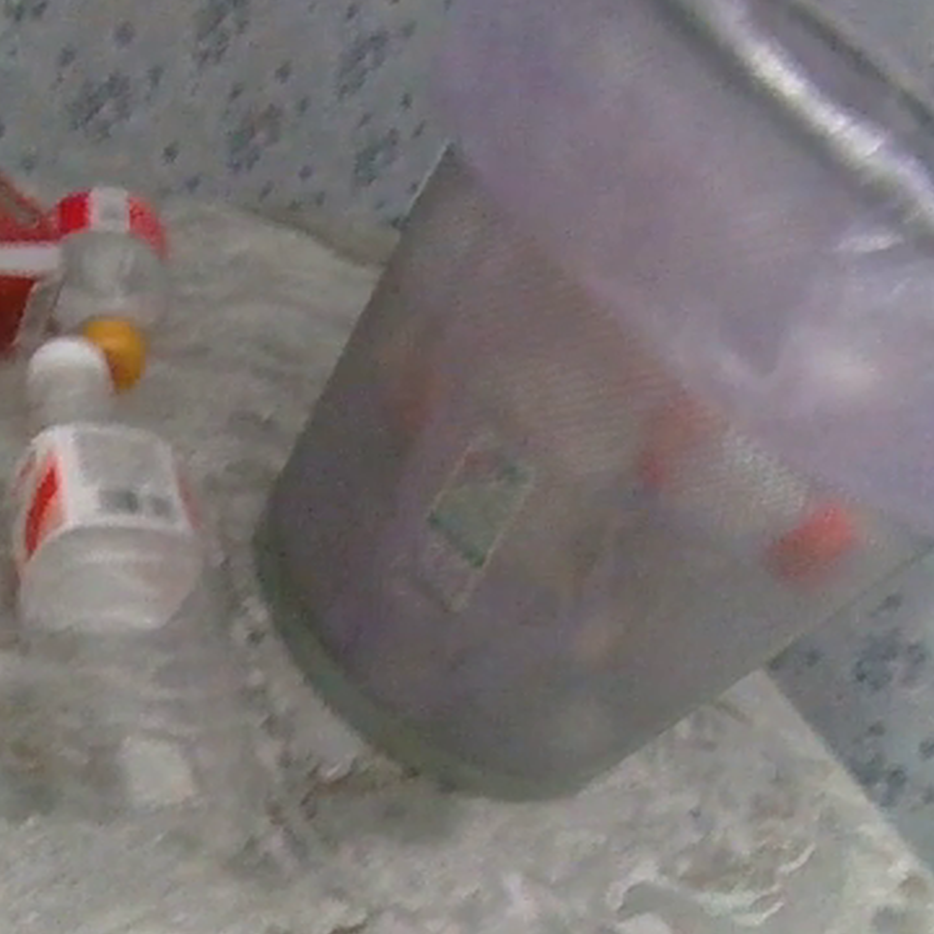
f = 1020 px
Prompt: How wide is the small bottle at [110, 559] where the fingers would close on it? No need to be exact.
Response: 6 cm

